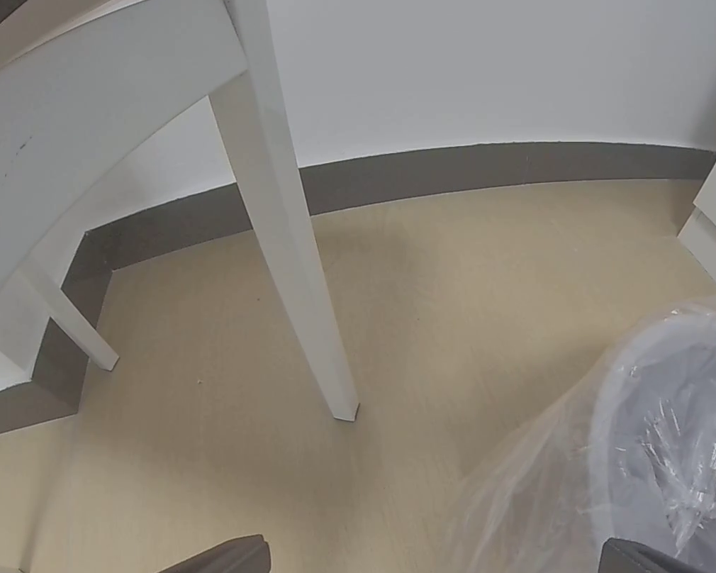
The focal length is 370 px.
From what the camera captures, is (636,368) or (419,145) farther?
(419,145)

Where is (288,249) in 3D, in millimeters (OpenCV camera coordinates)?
(-41, -22, 223)

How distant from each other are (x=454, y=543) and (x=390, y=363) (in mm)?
223

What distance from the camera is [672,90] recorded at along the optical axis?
1.789ft

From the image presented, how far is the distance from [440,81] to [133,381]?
2.040 feet

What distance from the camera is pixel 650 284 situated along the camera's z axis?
0.489 meters

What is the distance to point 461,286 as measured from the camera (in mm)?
518

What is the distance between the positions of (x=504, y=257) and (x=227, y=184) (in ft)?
1.498

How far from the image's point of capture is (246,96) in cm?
15.5

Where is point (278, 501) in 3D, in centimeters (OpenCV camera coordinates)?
(-9.2, 22.0, 34.3)

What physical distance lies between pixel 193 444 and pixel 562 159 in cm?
78.6

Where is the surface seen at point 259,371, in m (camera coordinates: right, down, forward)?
(-0.127, 0.105, 0.459)

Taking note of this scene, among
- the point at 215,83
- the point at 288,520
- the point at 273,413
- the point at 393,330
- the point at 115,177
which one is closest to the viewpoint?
the point at 215,83

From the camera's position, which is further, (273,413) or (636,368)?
(273,413)

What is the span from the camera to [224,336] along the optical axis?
1.657 feet

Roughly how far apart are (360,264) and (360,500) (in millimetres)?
342

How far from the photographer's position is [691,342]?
0.162 metres

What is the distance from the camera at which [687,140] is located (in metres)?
0.632

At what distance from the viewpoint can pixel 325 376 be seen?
330 mm

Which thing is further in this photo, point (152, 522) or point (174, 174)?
point (174, 174)

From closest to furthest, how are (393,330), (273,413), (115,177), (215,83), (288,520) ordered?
(215,83), (288,520), (273,413), (393,330), (115,177)

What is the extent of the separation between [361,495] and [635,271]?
557mm

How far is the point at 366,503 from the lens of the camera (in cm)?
33.0
